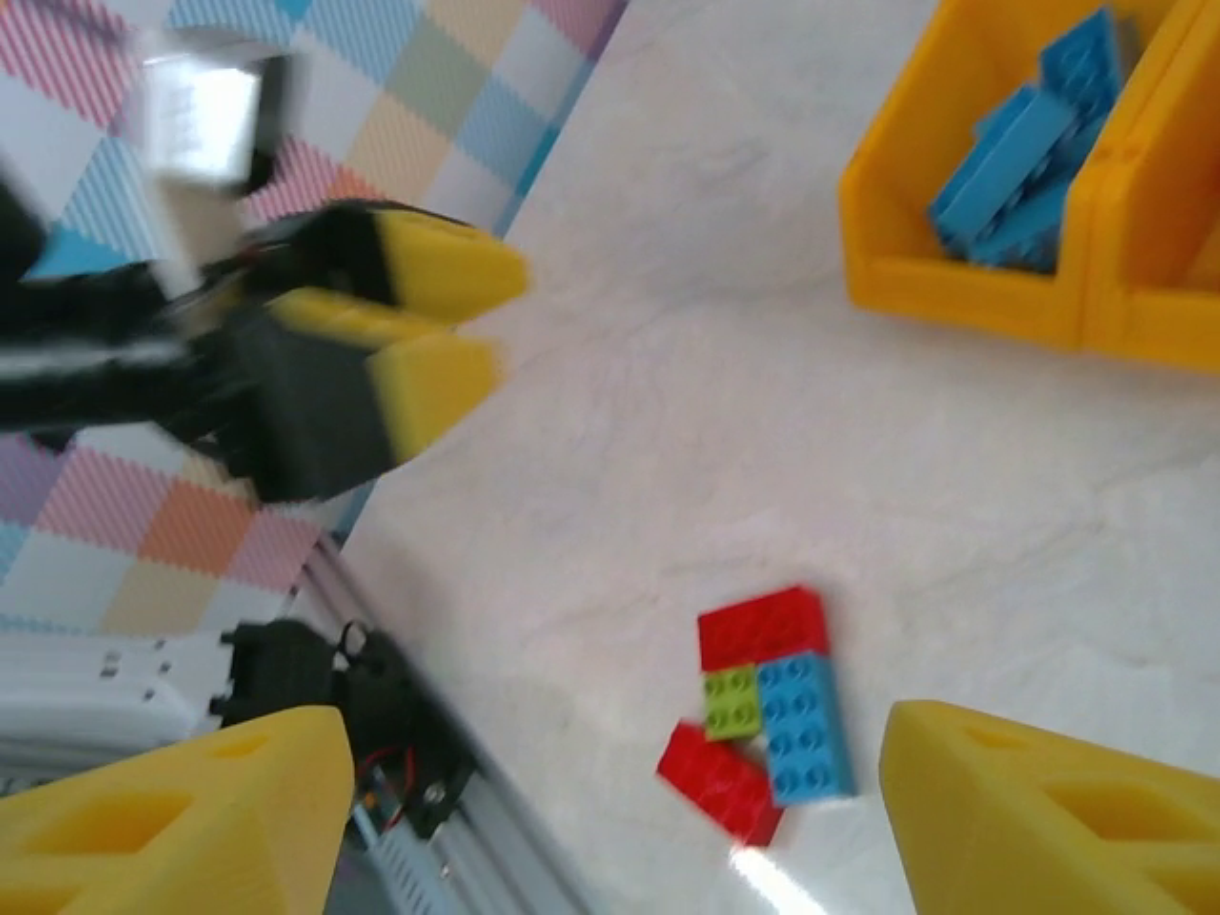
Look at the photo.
- Give your best guess for how wide the red lego at 710,772 is. Measure in centimetres. Format: JSON
- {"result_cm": 3.3}
- Longest visible extent of the red lego at 710,772? Measure in centimetres. Format: JSON
- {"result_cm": 6.5}
